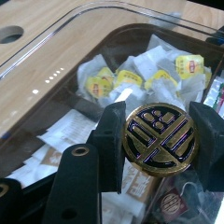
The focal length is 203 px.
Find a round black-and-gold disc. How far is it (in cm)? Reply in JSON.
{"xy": [160, 139], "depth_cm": 9.0}
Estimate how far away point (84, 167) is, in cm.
6.5
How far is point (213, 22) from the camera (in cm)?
35.5
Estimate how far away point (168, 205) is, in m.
0.156
